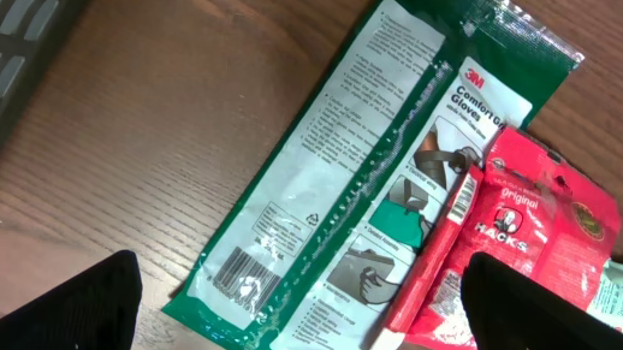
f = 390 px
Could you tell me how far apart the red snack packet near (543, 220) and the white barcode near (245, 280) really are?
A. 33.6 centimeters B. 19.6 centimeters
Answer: B.
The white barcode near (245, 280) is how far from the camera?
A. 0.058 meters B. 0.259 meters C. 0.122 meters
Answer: B.
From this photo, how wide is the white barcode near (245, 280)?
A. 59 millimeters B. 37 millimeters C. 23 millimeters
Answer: B.
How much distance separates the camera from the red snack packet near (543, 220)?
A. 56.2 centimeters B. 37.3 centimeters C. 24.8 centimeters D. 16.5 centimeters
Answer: C.
